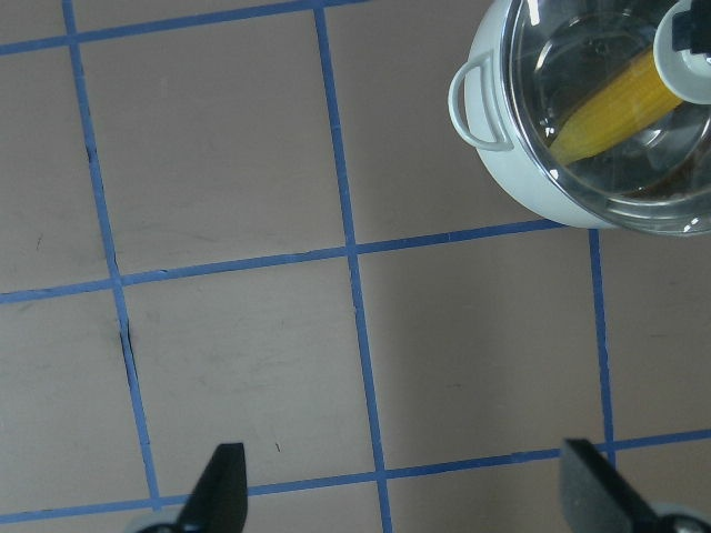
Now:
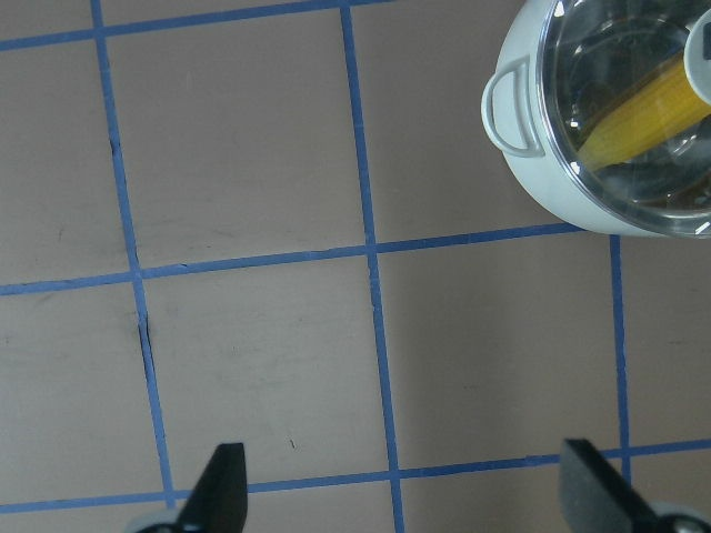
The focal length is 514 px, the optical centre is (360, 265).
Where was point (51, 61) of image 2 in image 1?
[25, 69]
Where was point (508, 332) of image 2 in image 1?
[490, 329]
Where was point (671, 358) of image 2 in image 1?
[653, 351]
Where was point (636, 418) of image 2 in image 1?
[619, 411]
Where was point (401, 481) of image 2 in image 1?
[388, 481]
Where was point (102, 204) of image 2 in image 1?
[80, 212]
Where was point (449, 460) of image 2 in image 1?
[435, 459]
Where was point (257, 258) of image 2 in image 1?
[237, 261]
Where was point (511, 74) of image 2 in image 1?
[477, 69]
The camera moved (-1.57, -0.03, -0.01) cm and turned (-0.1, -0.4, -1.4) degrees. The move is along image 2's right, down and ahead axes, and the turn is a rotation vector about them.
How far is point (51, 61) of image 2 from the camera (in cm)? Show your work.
In image 1: (25, 69)
Lens distortion: small
Without the rotation = (25, 69) rotated by (0.1, 0.4, 1.4) degrees = (35, 61)
Shift in x = 35 - 51 = -16 px
Pixels from centre = 35 - 360 = -325 px
Depth = (focal length × move right - pixels from centre × move ahead) / shift = (514 × (-1.57) - (-325) × (-0.01)) / (-16) = (-806.98 - 3.25) / (-16) = -810.23 / (-16) = 50.6 cm
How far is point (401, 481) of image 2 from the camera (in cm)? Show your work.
In image 1: (388, 481)
Lens distortion: small
Without the rotation = (388, 481) rotated by (0.1, 0.4, 1.4) degrees = (386, 481)
Shift in x = 386 - 401 = -15 px
Pixels from centre = 386 - 360 = 26 px
Depth = (focal length × move right - pixels from centre × move ahead) / shift = (514 × (-1.57) - 26 × (-0.01)) / (-15) = (-806.98 - (-0.26)) / (-15) = -806.72 / (-15) = 53.8 cm
